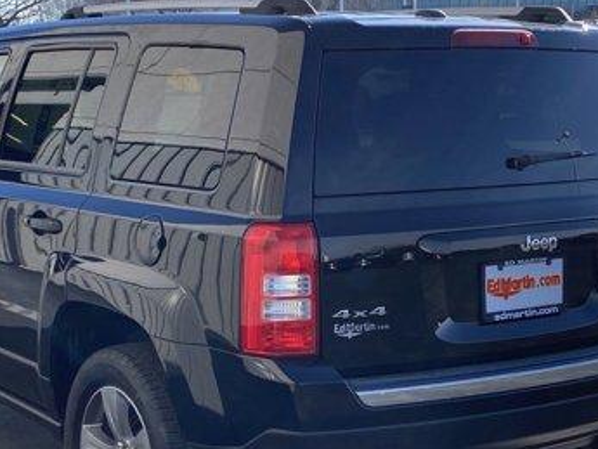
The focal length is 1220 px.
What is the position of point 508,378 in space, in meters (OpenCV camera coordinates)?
(0.64, 0.47, 3.72)

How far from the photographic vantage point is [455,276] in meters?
3.71

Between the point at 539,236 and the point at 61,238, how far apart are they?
1671 millimetres

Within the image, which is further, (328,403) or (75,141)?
(75,141)

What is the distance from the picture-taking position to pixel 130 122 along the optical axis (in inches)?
166

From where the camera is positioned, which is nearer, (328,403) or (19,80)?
(328,403)

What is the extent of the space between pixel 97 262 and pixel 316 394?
1.04 meters

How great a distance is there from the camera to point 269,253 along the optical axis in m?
3.49

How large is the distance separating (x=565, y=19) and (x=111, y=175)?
5.86 ft

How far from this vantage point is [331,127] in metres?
3.61

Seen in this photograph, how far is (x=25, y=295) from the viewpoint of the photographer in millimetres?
4570

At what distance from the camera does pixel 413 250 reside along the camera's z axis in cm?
363

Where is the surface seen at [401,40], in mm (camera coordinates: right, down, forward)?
(314, -564, 3804)

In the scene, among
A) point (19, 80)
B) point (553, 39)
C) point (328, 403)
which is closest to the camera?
point (328, 403)

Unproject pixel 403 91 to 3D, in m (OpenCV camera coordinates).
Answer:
(0.32, -0.41, 3.78)

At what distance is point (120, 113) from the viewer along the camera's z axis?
4.27m

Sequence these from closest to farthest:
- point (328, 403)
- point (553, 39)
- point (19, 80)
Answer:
point (328, 403)
point (553, 39)
point (19, 80)

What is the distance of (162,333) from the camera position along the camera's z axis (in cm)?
379

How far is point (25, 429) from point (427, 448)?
115 inches

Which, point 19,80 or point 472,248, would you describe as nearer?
point 472,248

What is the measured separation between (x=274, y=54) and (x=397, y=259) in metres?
0.72

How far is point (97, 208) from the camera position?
4178mm

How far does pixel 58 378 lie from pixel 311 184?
4.91 ft
